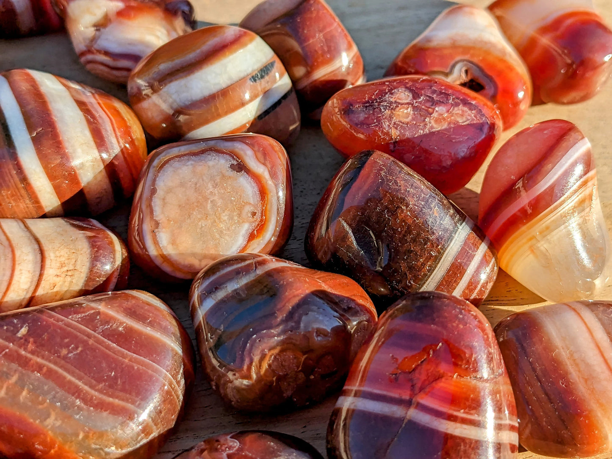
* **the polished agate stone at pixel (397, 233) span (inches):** 1.1
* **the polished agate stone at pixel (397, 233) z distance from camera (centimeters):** 11.0
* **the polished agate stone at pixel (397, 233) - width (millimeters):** 18
